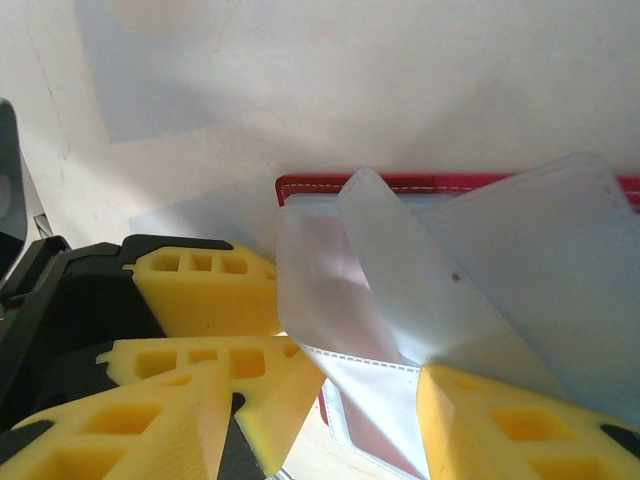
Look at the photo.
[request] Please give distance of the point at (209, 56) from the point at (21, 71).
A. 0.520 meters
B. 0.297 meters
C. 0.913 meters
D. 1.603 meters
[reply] B. 0.297 meters
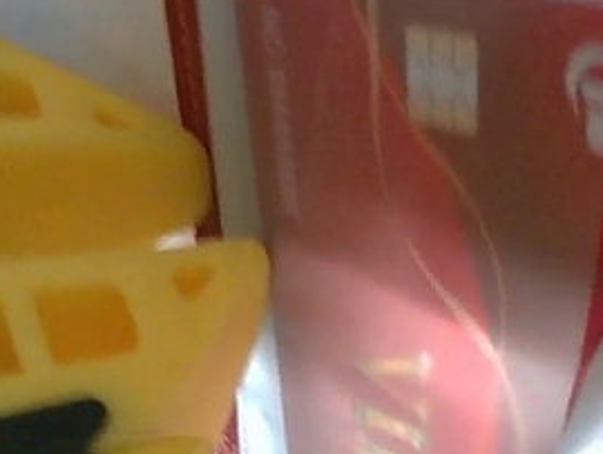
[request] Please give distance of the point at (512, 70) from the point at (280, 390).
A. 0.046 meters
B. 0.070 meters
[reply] B. 0.070 meters
